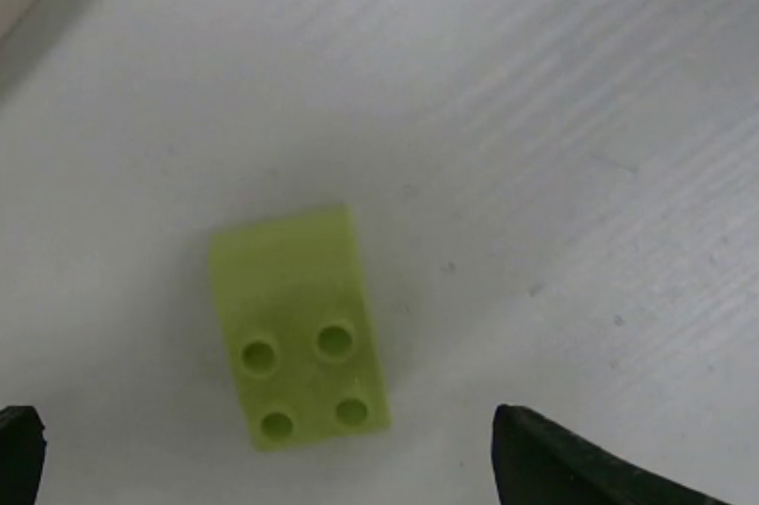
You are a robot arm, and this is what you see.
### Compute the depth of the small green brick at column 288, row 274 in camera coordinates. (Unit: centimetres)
The camera is 16.0 centimetres from the small green brick at column 288, row 274.

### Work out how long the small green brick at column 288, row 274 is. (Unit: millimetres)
I'd guess 49 millimetres.

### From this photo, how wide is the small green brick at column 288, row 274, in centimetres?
Maybe 3.0 centimetres.

